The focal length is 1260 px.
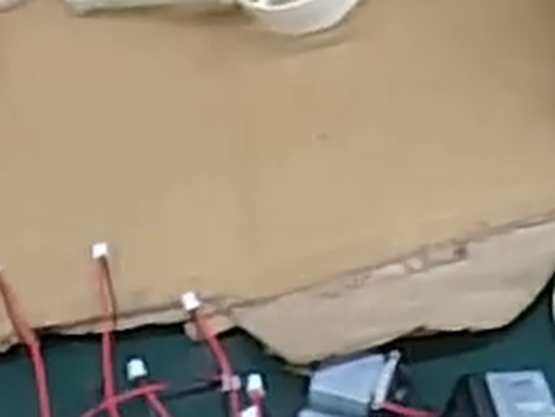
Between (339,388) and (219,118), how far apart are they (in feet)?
0.301

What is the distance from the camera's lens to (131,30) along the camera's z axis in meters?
0.382

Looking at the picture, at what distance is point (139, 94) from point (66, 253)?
0.185ft

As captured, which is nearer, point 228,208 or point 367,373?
point 367,373

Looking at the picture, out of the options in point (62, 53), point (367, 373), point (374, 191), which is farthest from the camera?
point (62, 53)

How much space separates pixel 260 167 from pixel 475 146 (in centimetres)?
5.9

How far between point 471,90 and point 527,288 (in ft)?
0.198

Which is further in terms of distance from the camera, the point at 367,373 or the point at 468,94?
the point at 468,94

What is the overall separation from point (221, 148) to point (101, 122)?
1.46 inches

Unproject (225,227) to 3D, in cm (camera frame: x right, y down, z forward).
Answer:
(-1.4, 0.5, 34.0)

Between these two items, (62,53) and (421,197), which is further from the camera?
(62,53)

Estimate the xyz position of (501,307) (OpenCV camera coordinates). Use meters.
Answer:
(0.058, 0.026, 0.326)

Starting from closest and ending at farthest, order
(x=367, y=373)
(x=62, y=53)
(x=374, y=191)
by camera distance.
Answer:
(x=367, y=373) → (x=374, y=191) → (x=62, y=53)

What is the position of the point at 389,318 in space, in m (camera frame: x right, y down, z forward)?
(0.029, 0.029, 0.327)

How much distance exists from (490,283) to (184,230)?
0.083 metres

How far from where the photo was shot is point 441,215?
0.335m

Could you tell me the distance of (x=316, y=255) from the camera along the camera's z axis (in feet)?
1.102

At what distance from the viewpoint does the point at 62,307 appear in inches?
13.00

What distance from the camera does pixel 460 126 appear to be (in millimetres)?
347

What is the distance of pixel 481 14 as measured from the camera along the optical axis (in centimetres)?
36.4

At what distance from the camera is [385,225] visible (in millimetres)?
337

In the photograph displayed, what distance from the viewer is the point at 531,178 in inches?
13.13

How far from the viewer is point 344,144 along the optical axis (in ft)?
1.151
